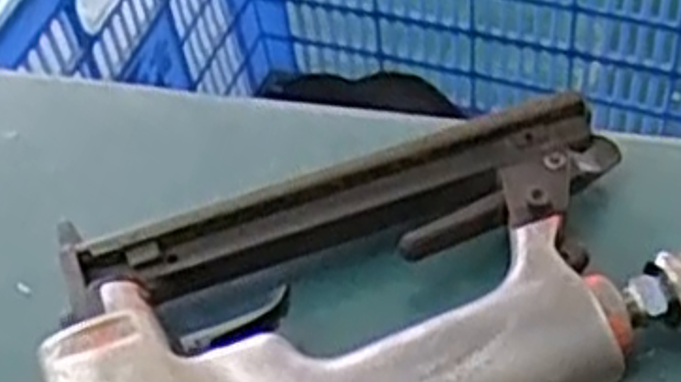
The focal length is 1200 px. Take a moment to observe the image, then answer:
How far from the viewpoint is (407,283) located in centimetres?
40.1

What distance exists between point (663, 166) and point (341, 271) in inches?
4.71

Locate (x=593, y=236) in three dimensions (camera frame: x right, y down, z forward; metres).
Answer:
(0.085, 0.015, 0.399)

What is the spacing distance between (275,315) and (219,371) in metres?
0.035

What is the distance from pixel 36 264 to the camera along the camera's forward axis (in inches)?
16.46

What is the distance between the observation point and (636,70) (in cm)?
129.8

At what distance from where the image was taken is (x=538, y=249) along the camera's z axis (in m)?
0.367

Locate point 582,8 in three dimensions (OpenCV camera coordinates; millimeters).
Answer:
(253, -191, 1263)

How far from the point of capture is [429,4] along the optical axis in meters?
1.341

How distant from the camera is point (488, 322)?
34.4cm

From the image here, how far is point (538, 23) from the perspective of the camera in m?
1.304

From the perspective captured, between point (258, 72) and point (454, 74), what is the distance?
0.770 ft

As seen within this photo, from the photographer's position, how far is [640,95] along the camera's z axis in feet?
4.352

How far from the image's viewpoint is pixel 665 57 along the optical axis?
4.168 feet

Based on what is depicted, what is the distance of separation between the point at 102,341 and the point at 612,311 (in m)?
0.148

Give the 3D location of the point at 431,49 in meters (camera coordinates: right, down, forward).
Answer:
(0.105, -0.161, 1.393)

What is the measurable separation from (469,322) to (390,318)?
0.062m

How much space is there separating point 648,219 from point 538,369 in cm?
9.6
